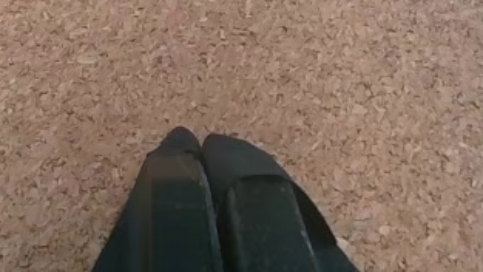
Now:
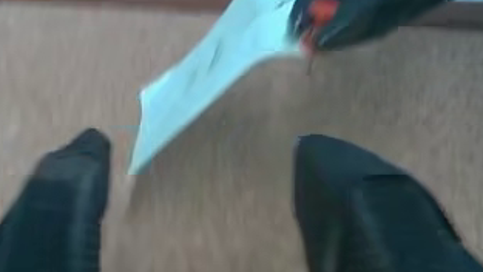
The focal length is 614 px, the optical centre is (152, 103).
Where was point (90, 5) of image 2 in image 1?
out of view
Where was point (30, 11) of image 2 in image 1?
out of view
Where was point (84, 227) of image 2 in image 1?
on the gripper
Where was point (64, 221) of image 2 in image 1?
on the gripper
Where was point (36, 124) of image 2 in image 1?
out of view
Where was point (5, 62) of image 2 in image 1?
out of view
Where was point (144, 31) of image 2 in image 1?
out of view
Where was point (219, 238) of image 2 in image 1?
out of view
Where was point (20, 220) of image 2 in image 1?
on the gripper
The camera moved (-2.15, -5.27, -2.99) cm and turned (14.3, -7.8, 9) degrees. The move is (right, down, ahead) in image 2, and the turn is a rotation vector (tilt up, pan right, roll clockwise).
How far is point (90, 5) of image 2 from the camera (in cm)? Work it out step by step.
Same point in image 1: out of view, so can't triangulate
Estimated depth ≈ 31.1 cm
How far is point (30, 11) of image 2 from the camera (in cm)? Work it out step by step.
Same point in image 1: out of view, so can't triangulate
Estimated depth ≈ 31.6 cm
